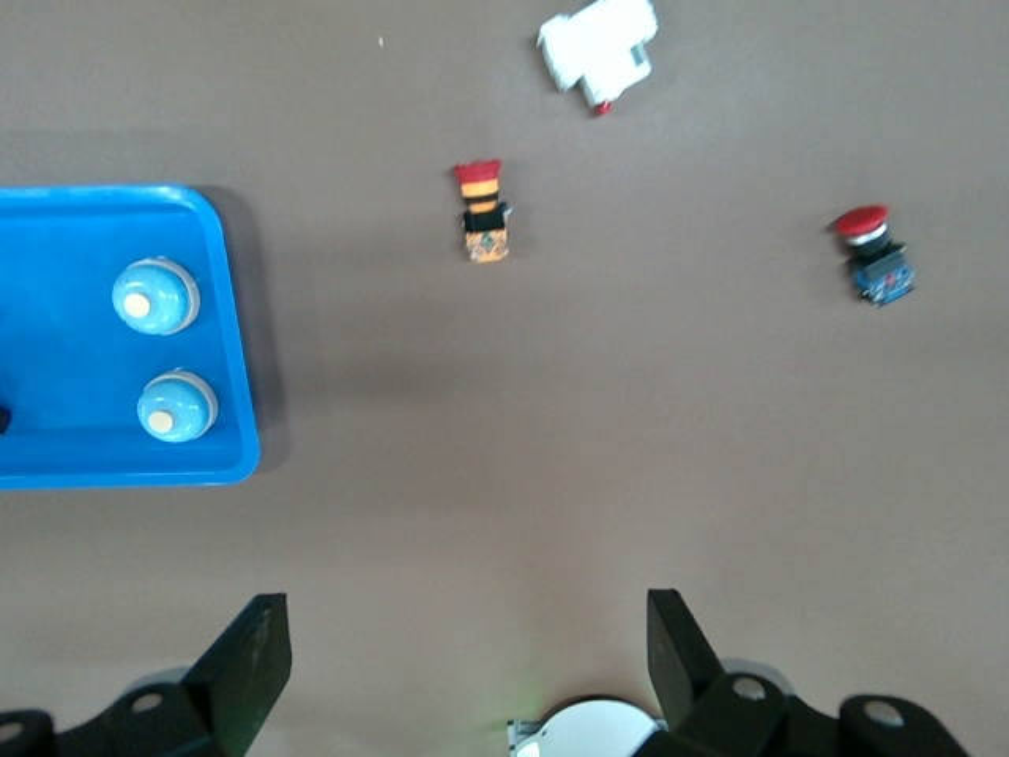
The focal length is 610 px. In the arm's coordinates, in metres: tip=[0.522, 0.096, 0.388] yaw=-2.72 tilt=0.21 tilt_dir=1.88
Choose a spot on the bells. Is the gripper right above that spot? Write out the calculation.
Bells: at (155, 295)
Where the gripper would land: (500, 305)
Error right in the picture ≈ -0.279 m
Error up in the picture ≈ 0.021 m
Picture right, in the arm's axes = (cos(yaw), sin(yaw)) = (cos(-2.72), sin(-2.72)) = (-0.912, -0.409)
Picture up, in the arm's axes = (-sin(yaw), cos(yaw)) = (0.409, -0.912)
Move = error right × picture right + error up × picture up = -0.279 × (-0.912, -0.409) + 0.021 × (0.409, -0.912) = (0.263, 0.095) m
New position = tip + move = (0.522, 0.096) + (0.263, 0.095) = (0.785, 0.191) m
Length of the move = √(0.263² + 0.095²) = 0.280 m
Lined up (within 0.02 m)? 0.280 ≥ 0.02, so no
